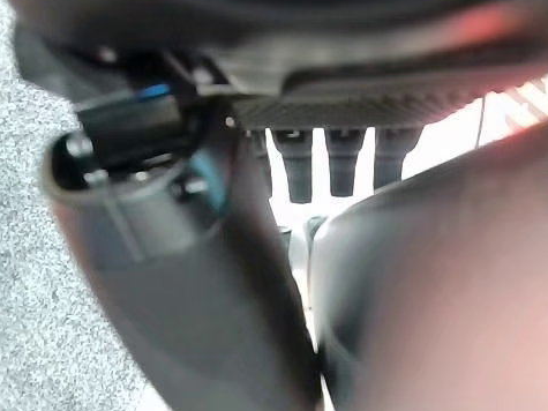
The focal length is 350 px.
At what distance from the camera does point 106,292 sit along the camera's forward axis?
0.074m

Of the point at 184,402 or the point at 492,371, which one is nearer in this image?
the point at 492,371

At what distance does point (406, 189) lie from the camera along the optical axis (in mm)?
72

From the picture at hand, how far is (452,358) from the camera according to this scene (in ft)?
0.205

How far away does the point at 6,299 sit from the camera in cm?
50.8

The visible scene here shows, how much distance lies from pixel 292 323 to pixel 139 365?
3.6cm

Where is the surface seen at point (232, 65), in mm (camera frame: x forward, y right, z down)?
(65, -7, -25)

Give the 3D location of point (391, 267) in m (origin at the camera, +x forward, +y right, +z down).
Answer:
(0.075, 0.027, 0.014)

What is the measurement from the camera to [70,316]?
498 mm

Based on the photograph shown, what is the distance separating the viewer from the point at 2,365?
19.36 inches

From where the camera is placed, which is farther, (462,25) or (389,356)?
(389,356)

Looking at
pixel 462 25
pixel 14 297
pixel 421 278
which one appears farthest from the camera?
pixel 14 297

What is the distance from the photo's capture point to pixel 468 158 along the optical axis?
6.2 centimetres

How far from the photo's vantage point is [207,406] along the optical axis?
0.261 feet

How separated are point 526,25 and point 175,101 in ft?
0.176

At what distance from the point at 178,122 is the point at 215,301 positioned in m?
0.033

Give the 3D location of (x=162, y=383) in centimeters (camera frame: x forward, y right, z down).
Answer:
(7.8, -2.4, 4.0)

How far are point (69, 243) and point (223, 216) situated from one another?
0.033 m

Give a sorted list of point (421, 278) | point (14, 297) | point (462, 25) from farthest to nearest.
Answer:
point (14, 297) → point (421, 278) → point (462, 25)

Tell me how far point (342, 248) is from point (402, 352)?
2.9 cm

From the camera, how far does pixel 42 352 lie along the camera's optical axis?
49.1cm

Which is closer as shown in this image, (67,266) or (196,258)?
(196,258)

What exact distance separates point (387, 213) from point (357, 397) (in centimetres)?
5.1
